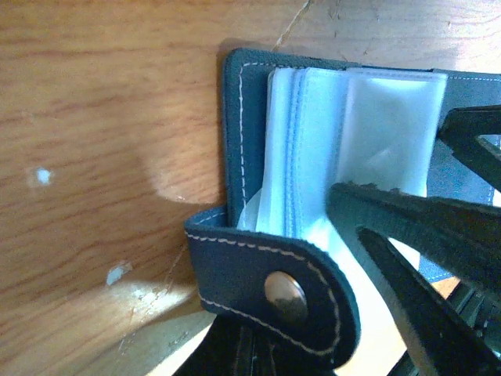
Question: Suppose a lens blur is added that grows stronger with distance from the camera. Which of the pockets or the round metal snap would be more blurred?
Answer: the pockets

Question: If this photo were mirrored left-to-right, would the pockets then appear to the left of the round metal snap?
Answer: yes

Question: To keep a napkin apart from the pockets, which side of the photo, left or right, should it be placed on?
Answer: left

Question: With two side-by-side cameras at this spot, which would have the bigger pixel offset between views: the round metal snap or the pockets?
Answer: the round metal snap

Question: If this photo were flipped upside down, would the round metal snap appear below the pockets?
Answer: no

Question: Suppose the image is a map with north at the top. Is the pockets north of the round metal snap?
Answer: yes

